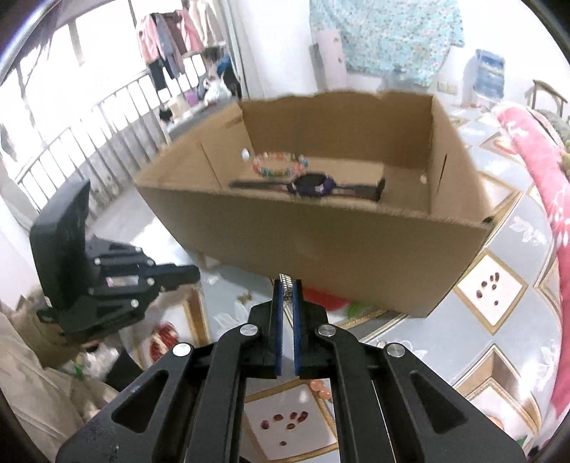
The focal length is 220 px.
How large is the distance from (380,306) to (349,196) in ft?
0.41

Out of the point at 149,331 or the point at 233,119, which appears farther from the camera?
the point at 233,119

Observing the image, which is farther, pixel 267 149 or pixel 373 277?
pixel 267 149

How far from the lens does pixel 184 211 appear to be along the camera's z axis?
0.14m

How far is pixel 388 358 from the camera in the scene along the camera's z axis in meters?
0.06

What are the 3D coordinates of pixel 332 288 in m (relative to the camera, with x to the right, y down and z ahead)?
(0.029, 0.039, 0.147)

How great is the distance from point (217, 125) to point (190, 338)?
0.24 m

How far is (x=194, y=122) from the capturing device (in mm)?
1091

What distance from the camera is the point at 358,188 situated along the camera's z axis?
22.0 centimetres

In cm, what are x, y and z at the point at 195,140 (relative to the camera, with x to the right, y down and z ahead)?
(-10.8, -10.5, 21.6)

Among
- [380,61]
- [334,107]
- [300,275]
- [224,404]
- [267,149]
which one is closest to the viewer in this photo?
[224,404]

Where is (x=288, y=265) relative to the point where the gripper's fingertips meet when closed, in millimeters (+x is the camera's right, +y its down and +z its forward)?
(-3, -15, 15)

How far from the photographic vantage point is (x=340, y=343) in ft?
0.21

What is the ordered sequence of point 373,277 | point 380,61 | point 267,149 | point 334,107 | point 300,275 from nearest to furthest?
point 373,277, point 300,275, point 334,107, point 267,149, point 380,61

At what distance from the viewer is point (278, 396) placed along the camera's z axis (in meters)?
0.12

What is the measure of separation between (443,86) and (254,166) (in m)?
1.61

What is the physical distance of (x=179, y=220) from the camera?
0.542ft

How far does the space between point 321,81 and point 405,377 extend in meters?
1.95

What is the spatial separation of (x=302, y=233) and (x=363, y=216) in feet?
0.11

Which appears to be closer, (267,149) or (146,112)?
(267,149)

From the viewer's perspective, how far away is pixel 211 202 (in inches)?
4.58

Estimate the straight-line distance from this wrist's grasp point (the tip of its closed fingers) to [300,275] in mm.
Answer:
23

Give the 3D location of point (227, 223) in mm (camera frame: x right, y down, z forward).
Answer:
(-39, -6, 130)

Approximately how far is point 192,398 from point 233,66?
1743 millimetres

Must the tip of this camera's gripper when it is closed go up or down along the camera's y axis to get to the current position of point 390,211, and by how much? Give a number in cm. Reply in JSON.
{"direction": "up", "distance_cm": 4.4}

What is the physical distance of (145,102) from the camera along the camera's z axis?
4.563ft

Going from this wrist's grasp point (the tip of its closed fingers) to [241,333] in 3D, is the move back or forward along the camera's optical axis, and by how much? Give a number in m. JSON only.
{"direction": "back", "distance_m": 0.061}
